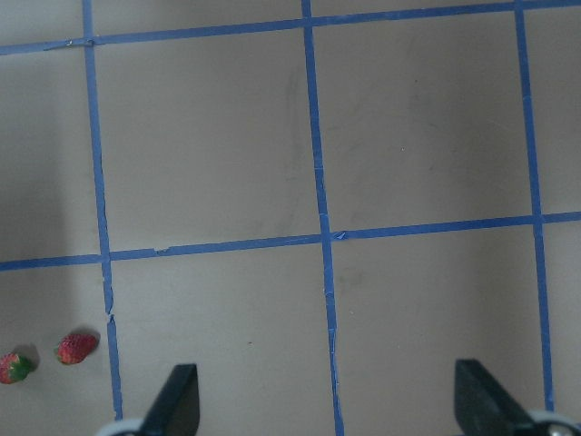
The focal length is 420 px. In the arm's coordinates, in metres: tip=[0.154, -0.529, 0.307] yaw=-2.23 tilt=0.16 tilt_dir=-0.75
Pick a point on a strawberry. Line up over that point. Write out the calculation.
Strawberry: at (75, 345)
Going straight down, the gripper lands at: (302, 286)
Gap right in the picture ≈ -0.240 m
Gap up in the picture ≈ -0.054 m
Picture right, in the arm's axes = (cos(yaw), sin(yaw)) = (cos(-2.23), sin(-2.23)) = (-0.612, -0.790)
Picture up, in the arm's axes = (-sin(yaw), cos(yaw)) = (0.790, -0.612)
Move = gap right × picture right + gap up × picture up = -0.240 × (-0.612, -0.790) + (-0.054) × (0.790, -0.612) = (0.104, 0.223) m
Target = tip + move = (0.154, -0.529) + (0.104, 0.223) = (0.258, -0.306) m
Distance to move = √(0.104² + 0.223²) = 0.246 m
Lined up to begin with (within 0.02 m)? 0.246 ≥ 0.02, so no
